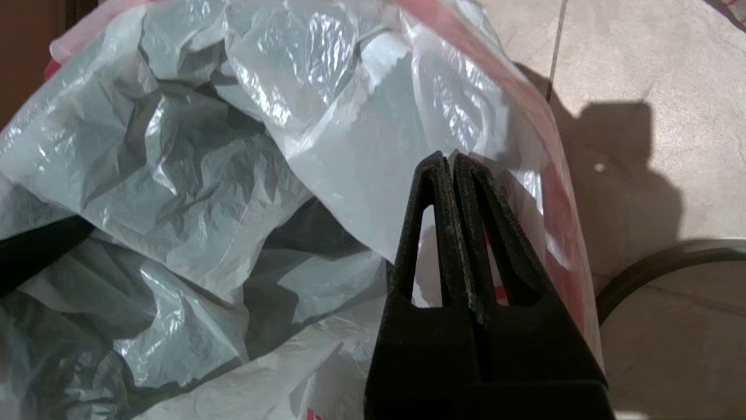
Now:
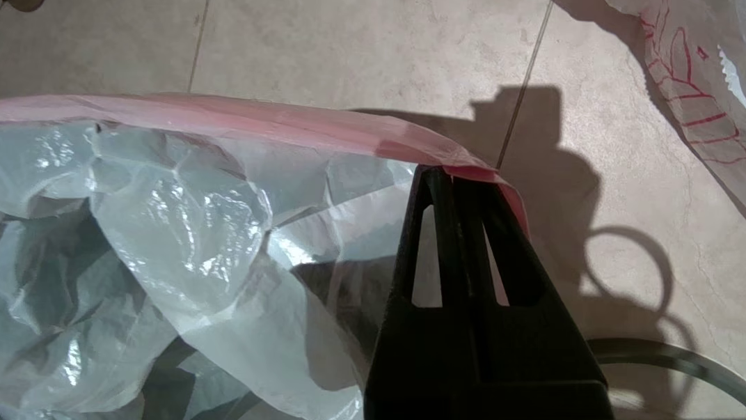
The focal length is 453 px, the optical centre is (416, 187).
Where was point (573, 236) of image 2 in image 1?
[635, 145]
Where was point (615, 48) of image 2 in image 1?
out of view
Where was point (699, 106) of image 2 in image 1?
out of view
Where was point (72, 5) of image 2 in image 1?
hidden
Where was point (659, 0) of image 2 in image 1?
out of view
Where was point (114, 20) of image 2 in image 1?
hidden
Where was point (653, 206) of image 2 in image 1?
[715, 99]
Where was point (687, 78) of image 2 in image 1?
out of view
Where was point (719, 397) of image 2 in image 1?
out of view
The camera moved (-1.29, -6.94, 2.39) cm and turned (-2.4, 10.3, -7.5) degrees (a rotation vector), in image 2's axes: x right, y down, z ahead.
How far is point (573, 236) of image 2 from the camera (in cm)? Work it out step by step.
In image 1: (635, 145)
Lens distortion: small
With the camera's turn undone = (635, 145) rotated by (2.4, -10.3, 7.5) degrees = (547, 151)
Shift in y = 151 − 236 = -85 px
Pixels from centre = 151 − 187 = -36 px
Depth = (focal length × move down − pixels from centre × move ahead) ÷ shift = (453 × (-6.94) − (-36) × 2.39) ÷ (-85) = (-3143.82 − (-86.04)) ÷ (-85) = -3057.78 ÷ (-85) = 36.0 cm
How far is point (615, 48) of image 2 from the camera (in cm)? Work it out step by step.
In image 1: out of view, so can't triangulate
Estimated depth ≈ 33.6 cm
